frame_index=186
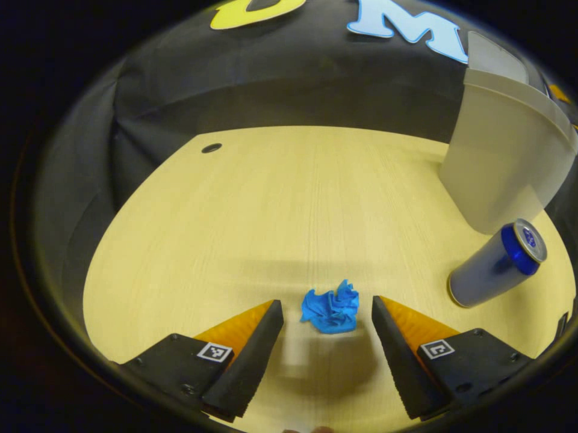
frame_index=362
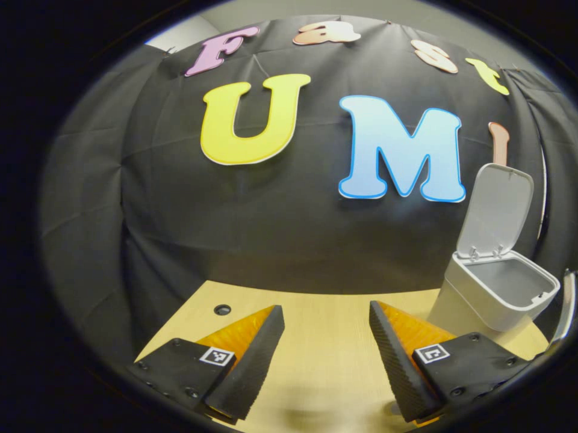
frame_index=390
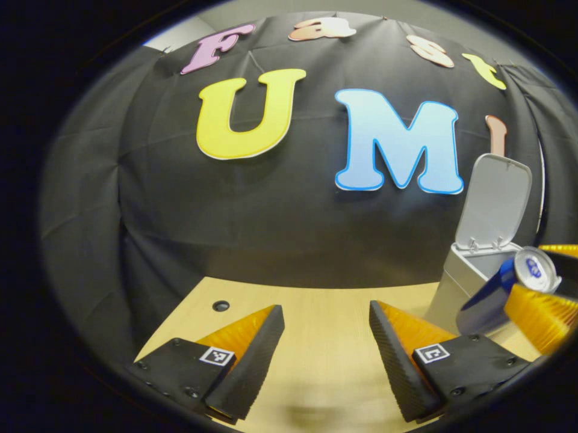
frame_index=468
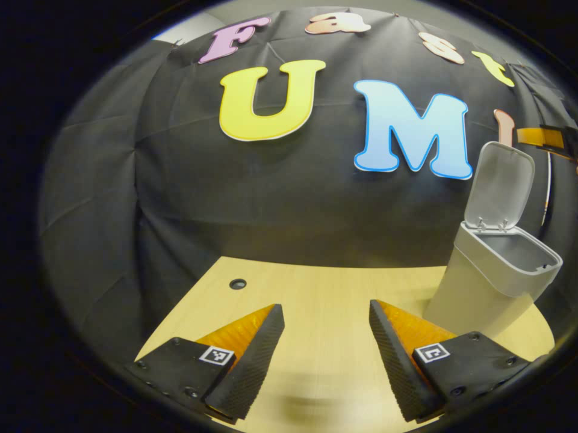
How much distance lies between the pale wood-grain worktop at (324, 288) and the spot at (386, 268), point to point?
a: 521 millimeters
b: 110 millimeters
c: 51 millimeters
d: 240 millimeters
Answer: d
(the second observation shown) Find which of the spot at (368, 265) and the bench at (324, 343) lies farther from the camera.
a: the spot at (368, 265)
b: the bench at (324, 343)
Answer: a
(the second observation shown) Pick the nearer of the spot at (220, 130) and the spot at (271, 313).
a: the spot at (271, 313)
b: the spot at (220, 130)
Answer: a
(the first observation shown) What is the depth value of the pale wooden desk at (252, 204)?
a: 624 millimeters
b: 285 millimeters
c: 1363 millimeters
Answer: b
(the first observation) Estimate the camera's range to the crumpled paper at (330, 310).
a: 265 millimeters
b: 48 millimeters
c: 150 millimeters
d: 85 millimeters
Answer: c
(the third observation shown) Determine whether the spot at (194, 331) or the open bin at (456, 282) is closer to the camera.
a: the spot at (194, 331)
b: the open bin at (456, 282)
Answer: b
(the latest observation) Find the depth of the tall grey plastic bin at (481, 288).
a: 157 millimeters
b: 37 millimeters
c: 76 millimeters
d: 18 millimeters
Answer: a
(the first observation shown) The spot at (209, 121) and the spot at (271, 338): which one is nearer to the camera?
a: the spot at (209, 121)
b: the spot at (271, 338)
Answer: b
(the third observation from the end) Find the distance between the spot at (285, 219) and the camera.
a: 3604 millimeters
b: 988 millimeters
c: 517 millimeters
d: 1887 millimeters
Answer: c
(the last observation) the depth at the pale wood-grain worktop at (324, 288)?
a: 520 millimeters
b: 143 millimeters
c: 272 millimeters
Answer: a
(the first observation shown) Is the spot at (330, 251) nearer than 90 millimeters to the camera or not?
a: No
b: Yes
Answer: a
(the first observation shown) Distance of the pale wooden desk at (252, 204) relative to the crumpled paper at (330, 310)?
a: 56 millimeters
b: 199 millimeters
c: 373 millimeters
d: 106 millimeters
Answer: b
